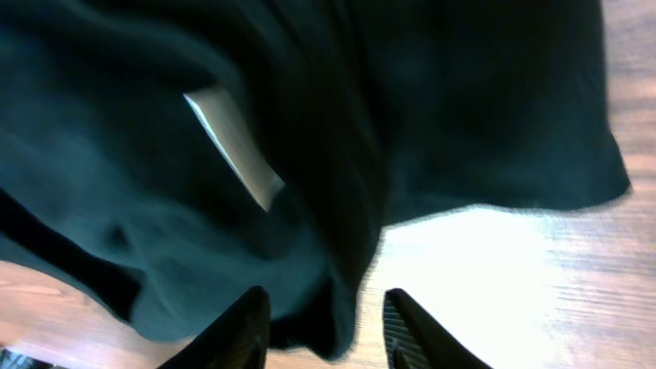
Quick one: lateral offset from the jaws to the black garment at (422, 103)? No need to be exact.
1 in to the right
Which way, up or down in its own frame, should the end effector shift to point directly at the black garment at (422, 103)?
up
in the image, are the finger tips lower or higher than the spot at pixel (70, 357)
higher
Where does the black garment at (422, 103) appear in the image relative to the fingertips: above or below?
above
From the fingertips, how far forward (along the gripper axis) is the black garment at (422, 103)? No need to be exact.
about 1 in
